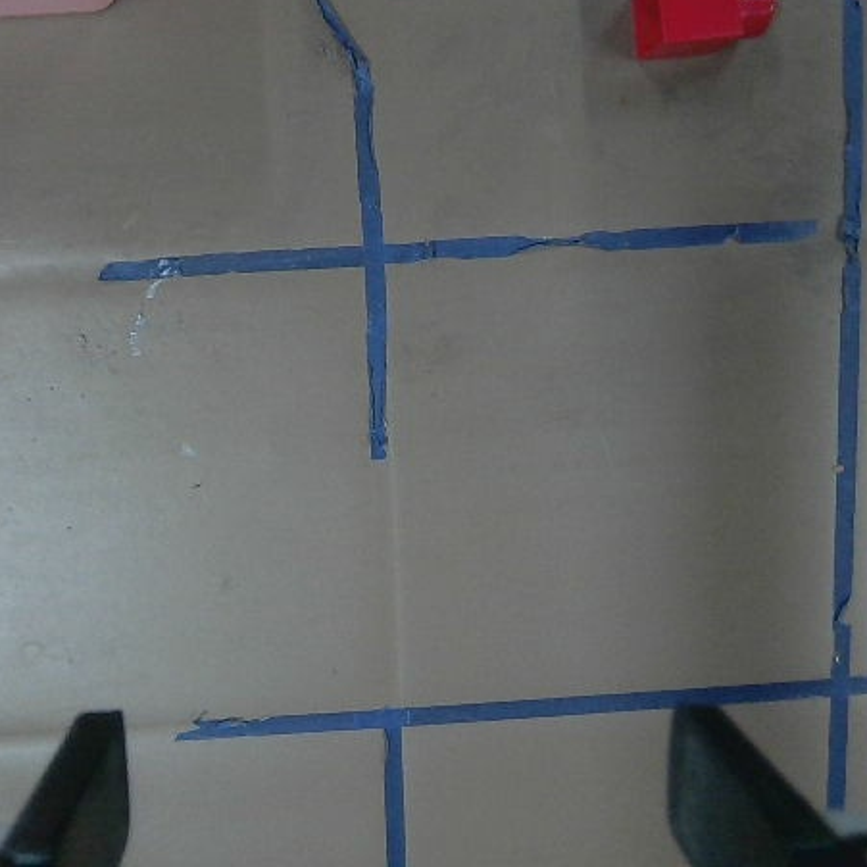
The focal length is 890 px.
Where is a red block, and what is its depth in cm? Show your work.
Position in the image: (696, 12)
Edges: (633, 19), (778, 2)
Span in pixels = √((778 − 633)² + (19 − 2)²) = 146 px
Actual span ≈ 6.2 cm
Depth = focal length × actual span / span in pixels = 890 × 6.2 / 146 = 37.8 cm
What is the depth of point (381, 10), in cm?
41.7
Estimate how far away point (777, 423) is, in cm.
45.1
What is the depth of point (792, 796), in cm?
11.5
